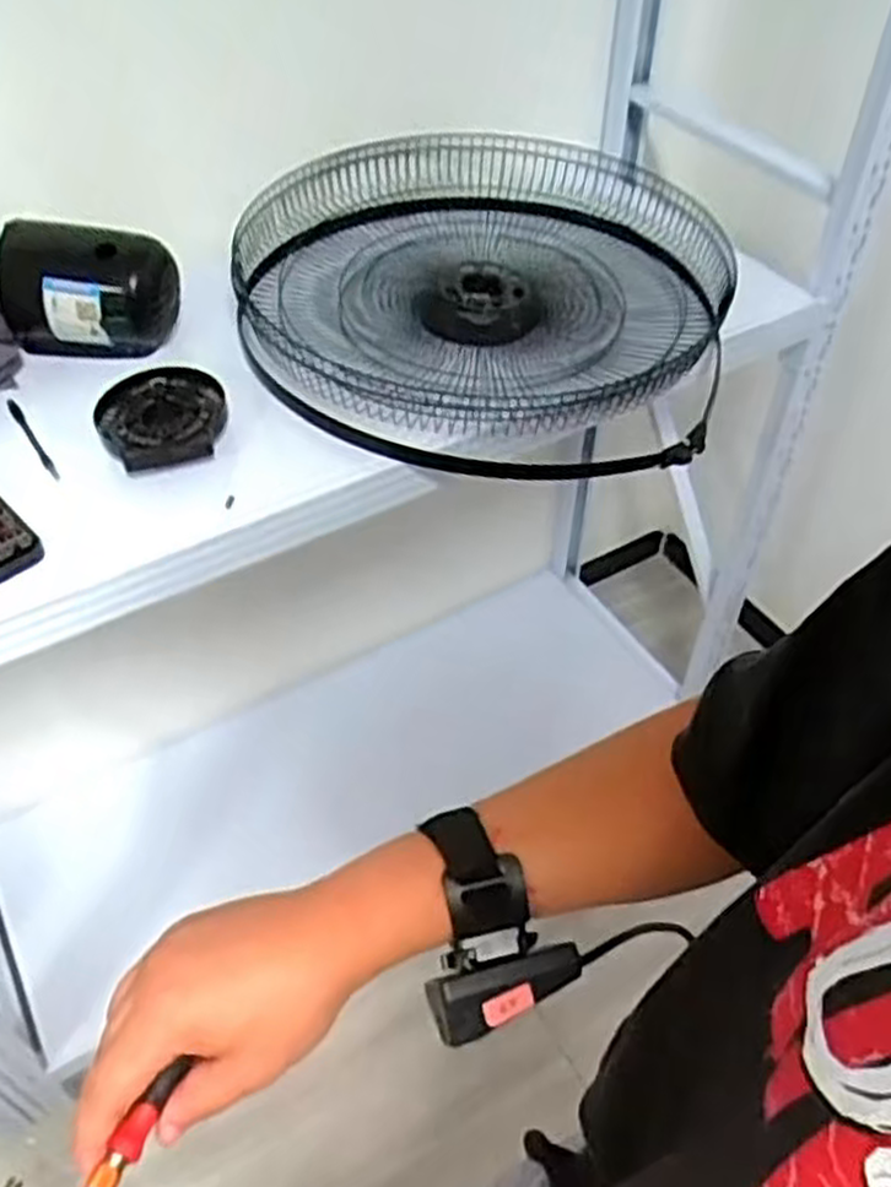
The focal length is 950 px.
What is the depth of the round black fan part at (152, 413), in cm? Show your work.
Endpoints: (93, 419), (228, 419)
True size ≈ 12.0 cm
Size in pixels = 228 - 93 = 135 px
Distance from the camera = focal length · true size / size in pixels = 950 · 12.0 / 135 = 84.4 cm
